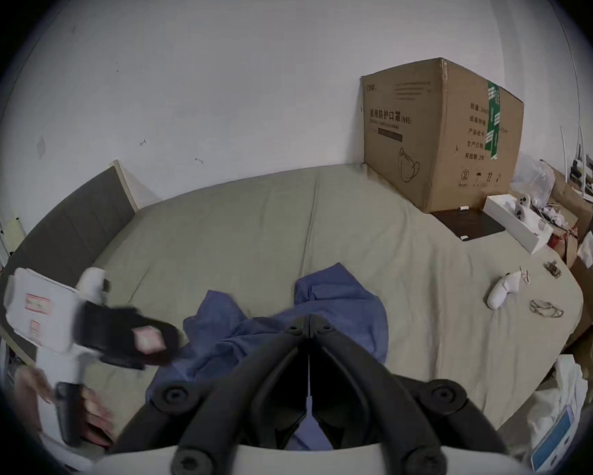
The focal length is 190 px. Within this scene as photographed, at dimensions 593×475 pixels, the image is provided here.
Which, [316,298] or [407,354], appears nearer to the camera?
[407,354]

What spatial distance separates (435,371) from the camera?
198 millimetres

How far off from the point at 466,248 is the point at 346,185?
51.0cm

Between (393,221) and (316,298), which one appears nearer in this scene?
(316,298)

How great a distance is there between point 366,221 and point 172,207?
931 millimetres

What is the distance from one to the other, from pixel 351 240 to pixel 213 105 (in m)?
0.93

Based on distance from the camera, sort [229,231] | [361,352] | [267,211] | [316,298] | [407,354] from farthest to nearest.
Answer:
[267,211]
[229,231]
[316,298]
[407,354]
[361,352]

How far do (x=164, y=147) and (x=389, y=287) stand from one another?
123.4cm

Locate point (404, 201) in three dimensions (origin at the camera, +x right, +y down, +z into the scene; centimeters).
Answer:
(38.4, -12.9, 60.8)

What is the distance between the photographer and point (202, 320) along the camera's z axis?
13.10 inches

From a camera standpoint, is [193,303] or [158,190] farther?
[158,190]

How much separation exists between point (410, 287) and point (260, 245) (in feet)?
1.25

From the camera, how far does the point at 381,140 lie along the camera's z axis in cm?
74.1

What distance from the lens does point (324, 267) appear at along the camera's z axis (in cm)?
41.9

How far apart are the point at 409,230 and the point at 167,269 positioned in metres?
0.71

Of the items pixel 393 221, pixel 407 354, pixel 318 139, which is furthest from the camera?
pixel 318 139

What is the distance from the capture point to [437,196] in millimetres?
505

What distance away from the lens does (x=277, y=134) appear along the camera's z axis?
90.8 cm

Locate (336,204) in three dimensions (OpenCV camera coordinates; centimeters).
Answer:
(13.3, -11.0, 63.5)

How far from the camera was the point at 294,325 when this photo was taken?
3.77 inches

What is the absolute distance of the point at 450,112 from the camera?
33.9 centimetres

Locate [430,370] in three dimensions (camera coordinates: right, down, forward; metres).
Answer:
(0.206, 0.208, 0.202)

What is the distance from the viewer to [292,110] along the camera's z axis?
0.84 m
